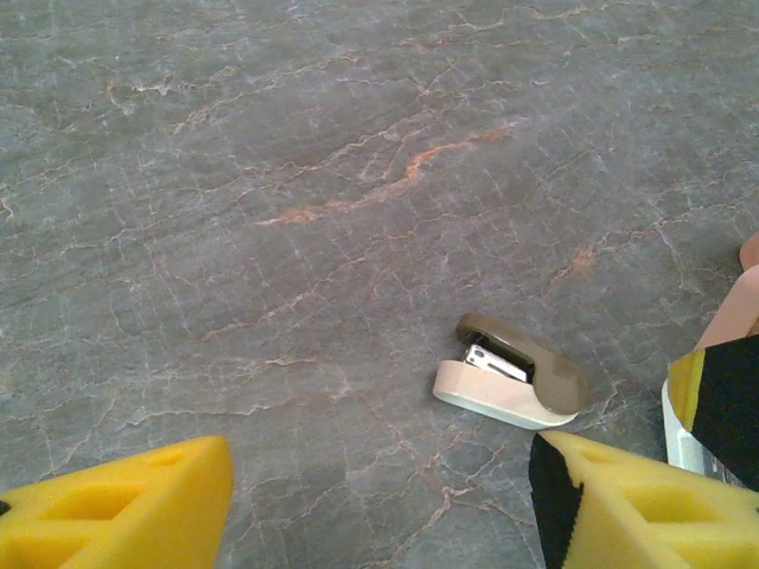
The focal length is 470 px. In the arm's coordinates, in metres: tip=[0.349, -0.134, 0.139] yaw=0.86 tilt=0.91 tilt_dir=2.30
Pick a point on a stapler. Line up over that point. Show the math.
Stapler: pixel (506, 378)
Where the gripper would land: (337, 486)
Gap right in the image ~ 0.074 m
Gap up in the image ~ 0.044 m
Image right, in the arm's axes = (cos(yaw), sin(yaw)) = (cos(0.86), sin(0.86)) = (0.652, 0.758)
Image up, in the arm's axes = (-sin(yaw), cos(yaw)) = (-0.758, 0.652)
Move = gap right * image right + gap up * image up = 0.074 * (0.652, 0.758) + 0.044 * (-0.758, 0.652) = (0.015, 0.085) m
New position = tip + move = (0.349, -0.134) + (0.015, 0.085) = (0.364, -0.049) m
Distance to move = sqrt(0.015**2 + 0.085**2) = 0.086 m
Lined up before moving (within 0.02 m)? 0.086 >= 0.02, so no
